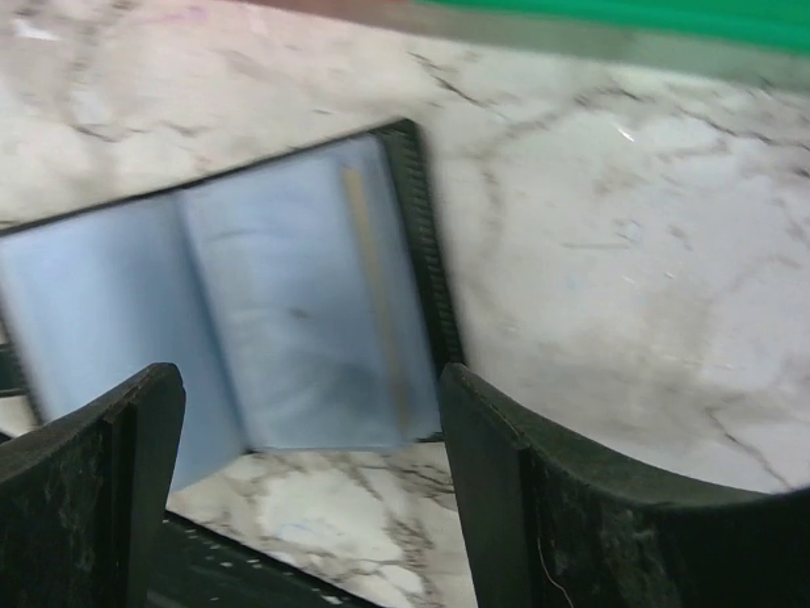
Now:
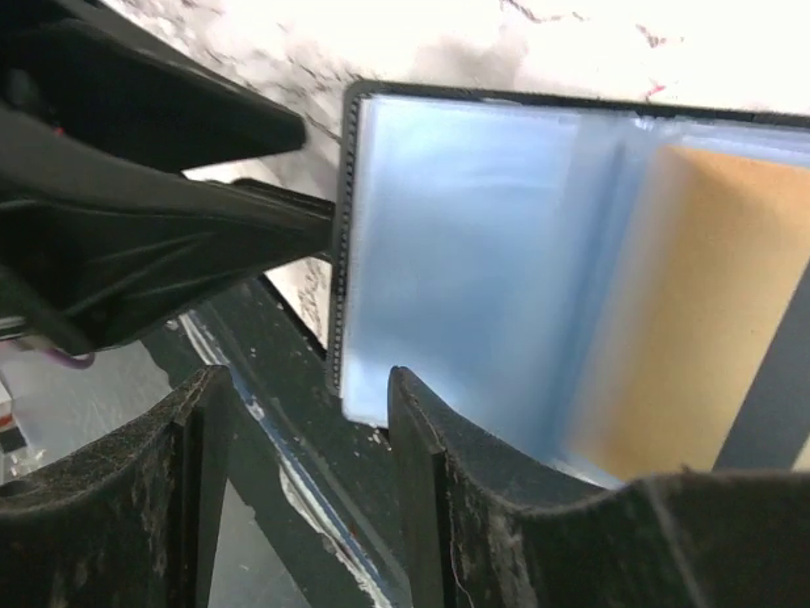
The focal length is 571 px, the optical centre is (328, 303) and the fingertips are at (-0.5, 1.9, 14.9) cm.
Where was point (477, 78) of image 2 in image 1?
[89, 192]
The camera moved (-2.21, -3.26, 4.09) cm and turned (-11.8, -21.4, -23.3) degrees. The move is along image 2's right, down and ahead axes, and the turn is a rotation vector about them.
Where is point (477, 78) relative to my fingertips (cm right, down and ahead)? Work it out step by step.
Match in image 1: (89, 192)
Lens distortion: small
Without the rotation = (89, 192) rotated by (11.8, 21.4, 23.3) degrees = (388, 31)
Disparity in x = 388 - 477 = -89 px
Pixels from centre = 388 - 328 = 60 px
Depth = (focal length * move right - pixels from centre * move ahead) / disparity = (571 * (-2.21) - 60 * 4.09) / (-89) = (-1261.91 - 245.4) / (-89) = -1507.31 / (-89) = 16.9 cm
Right of the camera = (x - centre x) * depth / focal length = (477 - 328) * 16.9 / 571 = 4.4 cm
Down from the camera = (y - centre y) * depth / focal length = (78 - 303) * 16.9 / 571 = -6.7 cm
Offset = (right, down, depth) - fingertips = (4.4, -6.7, 16.9) - (-0.5, 1.9, 14.9) = (4.9, -8.6, 2.0) cm
Between the fingers? no
